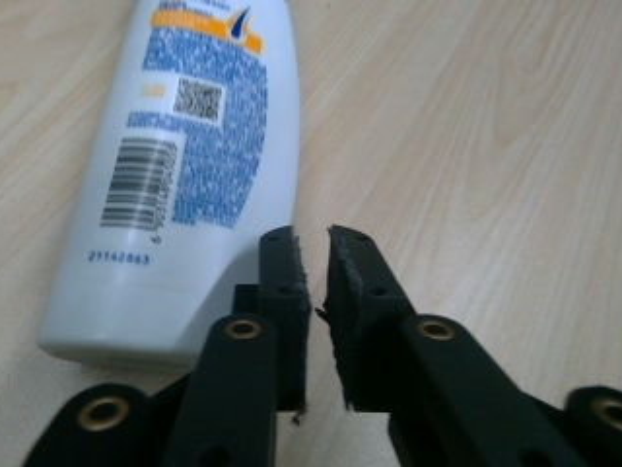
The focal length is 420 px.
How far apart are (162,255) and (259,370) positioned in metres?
0.05

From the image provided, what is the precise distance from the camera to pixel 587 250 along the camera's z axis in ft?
0.57

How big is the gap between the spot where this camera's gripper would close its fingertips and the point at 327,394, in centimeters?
4.5

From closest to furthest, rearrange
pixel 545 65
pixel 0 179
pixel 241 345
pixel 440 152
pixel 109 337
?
pixel 241 345 < pixel 109 337 < pixel 0 179 < pixel 440 152 < pixel 545 65

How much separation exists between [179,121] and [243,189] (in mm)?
25

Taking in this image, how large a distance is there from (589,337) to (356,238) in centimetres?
11.3

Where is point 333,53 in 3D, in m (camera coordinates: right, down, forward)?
(0.010, -0.079, 0.186)

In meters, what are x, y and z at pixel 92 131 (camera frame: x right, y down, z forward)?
(-0.078, -0.037, 0.144)

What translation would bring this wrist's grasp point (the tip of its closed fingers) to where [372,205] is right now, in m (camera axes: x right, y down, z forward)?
(0.022, -0.017, 0.046)

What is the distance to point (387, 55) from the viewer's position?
19.4 centimetres

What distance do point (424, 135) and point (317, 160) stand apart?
50 mm

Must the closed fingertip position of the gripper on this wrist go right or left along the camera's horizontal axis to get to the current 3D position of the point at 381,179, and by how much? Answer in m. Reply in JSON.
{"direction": "right", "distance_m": 0.026}

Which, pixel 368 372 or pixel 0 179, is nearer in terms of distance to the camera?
pixel 368 372

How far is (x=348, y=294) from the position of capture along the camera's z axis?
0.270ft

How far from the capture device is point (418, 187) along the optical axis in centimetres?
16.7

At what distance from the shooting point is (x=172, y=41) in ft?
0.40

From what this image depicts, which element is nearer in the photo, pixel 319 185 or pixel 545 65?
pixel 319 185

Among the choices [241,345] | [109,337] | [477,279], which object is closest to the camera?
[241,345]

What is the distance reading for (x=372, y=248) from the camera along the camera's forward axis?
9.4 cm

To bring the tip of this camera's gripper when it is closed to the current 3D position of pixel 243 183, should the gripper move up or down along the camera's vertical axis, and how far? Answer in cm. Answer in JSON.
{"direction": "up", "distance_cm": 2.0}

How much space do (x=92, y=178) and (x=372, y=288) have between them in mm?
79

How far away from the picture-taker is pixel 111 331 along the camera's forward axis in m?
0.09

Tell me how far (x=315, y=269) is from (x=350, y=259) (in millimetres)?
49

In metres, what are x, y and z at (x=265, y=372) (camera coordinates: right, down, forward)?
(-0.007, 0.020, 0.060)

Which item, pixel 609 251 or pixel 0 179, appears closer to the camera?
pixel 0 179

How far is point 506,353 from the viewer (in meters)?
0.15

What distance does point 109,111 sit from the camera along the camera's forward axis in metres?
0.12
